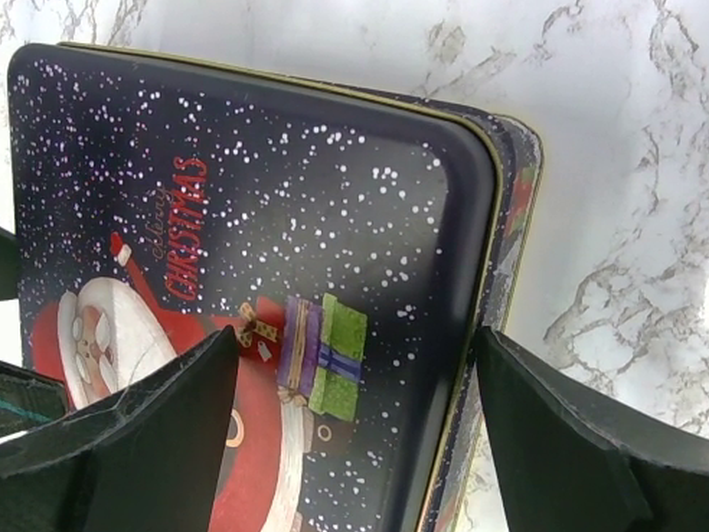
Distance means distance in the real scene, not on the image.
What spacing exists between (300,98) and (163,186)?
0.05 metres

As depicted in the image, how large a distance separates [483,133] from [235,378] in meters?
0.09

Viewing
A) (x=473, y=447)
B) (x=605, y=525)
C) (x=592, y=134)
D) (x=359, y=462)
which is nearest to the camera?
(x=605, y=525)

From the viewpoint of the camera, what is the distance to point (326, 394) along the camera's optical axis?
0.14m

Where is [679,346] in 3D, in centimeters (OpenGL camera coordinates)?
(9.7, -2.4, -16.5)

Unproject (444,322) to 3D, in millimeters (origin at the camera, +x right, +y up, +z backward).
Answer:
(20, -13, -126)

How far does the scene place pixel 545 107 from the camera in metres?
0.17

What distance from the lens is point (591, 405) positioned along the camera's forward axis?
3.64 inches

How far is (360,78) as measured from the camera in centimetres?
19.8

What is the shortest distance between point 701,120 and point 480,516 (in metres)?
0.15

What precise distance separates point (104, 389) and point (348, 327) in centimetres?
10.5

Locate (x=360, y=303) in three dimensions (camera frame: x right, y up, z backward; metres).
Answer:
(0.002, -0.009, -0.134)

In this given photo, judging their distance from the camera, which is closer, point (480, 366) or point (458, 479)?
point (480, 366)

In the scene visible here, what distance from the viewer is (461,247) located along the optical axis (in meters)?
0.12

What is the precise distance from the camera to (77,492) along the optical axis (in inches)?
2.66

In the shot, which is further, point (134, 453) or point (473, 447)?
point (473, 447)

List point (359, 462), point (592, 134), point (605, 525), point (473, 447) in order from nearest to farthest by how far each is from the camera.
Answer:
1. point (605, 525)
2. point (359, 462)
3. point (592, 134)
4. point (473, 447)

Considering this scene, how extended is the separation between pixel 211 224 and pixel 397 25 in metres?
0.09

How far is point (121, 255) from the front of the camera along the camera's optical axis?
17.7 cm

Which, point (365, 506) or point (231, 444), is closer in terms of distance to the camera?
point (365, 506)

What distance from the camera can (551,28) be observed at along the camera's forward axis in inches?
6.53

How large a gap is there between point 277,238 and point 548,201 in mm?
88

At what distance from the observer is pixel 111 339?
187 millimetres
